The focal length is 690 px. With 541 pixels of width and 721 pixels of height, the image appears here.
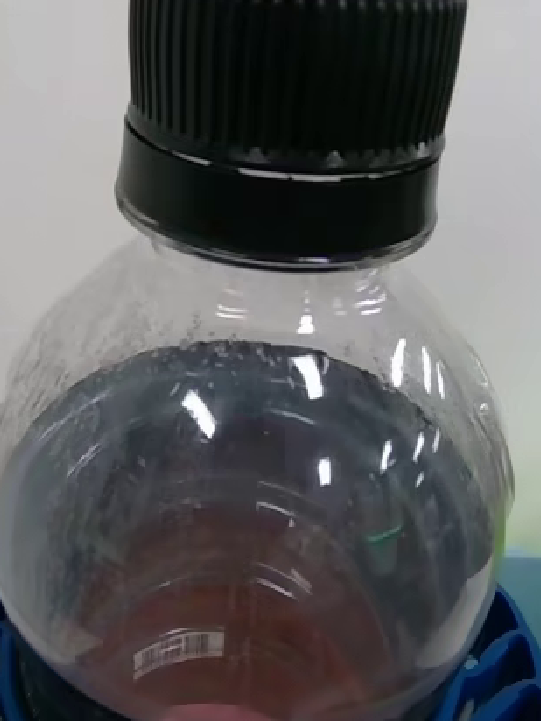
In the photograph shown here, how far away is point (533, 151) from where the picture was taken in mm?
343

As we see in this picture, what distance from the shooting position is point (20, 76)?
236 millimetres

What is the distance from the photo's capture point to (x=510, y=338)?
0.39 metres

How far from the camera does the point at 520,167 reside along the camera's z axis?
34.3 cm

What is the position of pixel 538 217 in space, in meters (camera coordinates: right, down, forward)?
(0.140, -0.075, 0.363)

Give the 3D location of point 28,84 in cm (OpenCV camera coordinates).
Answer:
(-8.6, -9.8, 23.7)

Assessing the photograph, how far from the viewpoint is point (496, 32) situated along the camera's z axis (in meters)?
0.31

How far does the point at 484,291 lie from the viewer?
0.36m

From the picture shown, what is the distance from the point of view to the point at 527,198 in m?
0.35

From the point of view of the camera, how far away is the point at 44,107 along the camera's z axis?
241mm

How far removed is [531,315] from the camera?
391 mm

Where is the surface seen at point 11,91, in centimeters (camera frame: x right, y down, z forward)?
(-9.2, -9.6, 23.6)
